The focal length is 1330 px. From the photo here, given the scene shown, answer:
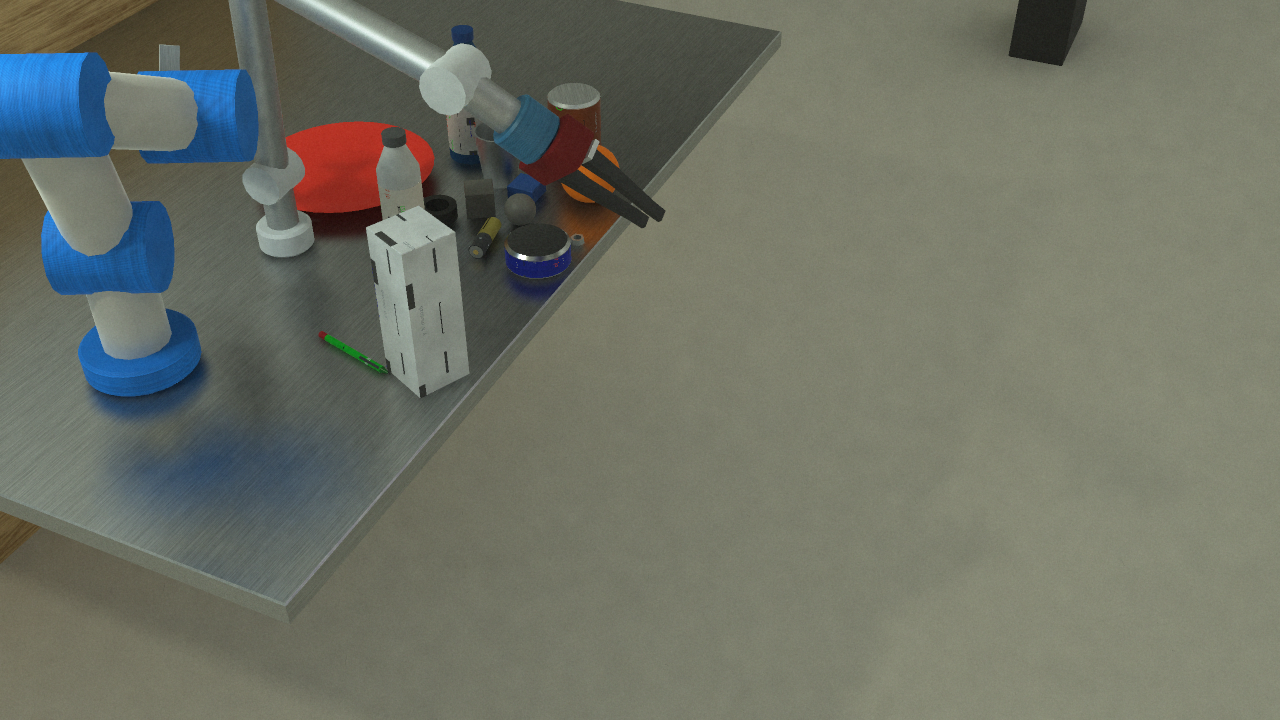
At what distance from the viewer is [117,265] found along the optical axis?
1.420 metres

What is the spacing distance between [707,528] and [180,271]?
1106mm

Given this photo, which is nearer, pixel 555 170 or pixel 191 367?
pixel 555 170

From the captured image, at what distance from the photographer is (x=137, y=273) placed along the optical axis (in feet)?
4.674

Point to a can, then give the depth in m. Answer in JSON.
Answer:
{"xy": [537, 251], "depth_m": 1.683}

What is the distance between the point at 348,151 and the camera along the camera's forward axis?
194.0 cm

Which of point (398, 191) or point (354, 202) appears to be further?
point (354, 202)

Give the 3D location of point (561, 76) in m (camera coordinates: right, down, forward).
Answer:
(-0.126, -0.454, 2.137)

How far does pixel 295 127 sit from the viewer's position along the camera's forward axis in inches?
78.91

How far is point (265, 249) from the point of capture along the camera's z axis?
5.672 feet

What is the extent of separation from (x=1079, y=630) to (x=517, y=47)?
1.362 meters

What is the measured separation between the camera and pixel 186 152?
1432 millimetres

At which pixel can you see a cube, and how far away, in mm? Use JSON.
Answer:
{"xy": [479, 198], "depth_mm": 1788}

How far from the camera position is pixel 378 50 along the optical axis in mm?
1407

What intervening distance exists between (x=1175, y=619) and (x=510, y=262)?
135.0 centimetres

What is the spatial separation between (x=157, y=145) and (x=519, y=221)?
1.692 ft

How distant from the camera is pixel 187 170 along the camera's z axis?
6.251 ft

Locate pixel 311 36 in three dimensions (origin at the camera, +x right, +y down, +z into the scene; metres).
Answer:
(-0.554, -0.546, 2.250)

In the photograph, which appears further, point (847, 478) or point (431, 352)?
point (847, 478)
